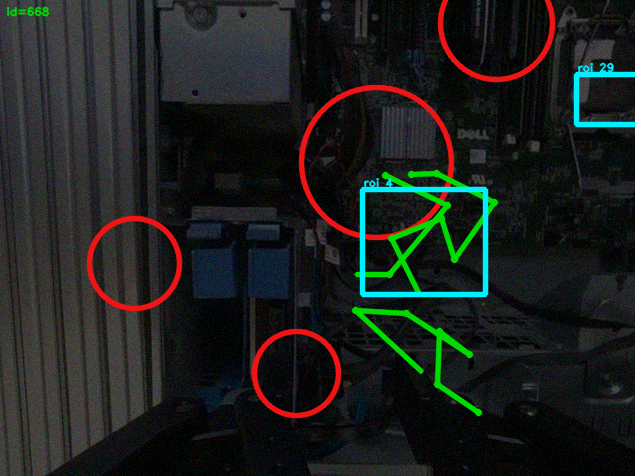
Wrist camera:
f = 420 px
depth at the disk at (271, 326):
22.3 cm
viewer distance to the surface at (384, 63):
33.5 cm
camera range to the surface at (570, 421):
10.6 cm
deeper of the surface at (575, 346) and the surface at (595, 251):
the surface at (595, 251)
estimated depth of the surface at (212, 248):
22.0 cm
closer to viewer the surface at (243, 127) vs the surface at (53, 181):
the surface at (243, 127)
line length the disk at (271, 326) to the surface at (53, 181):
27.3 cm
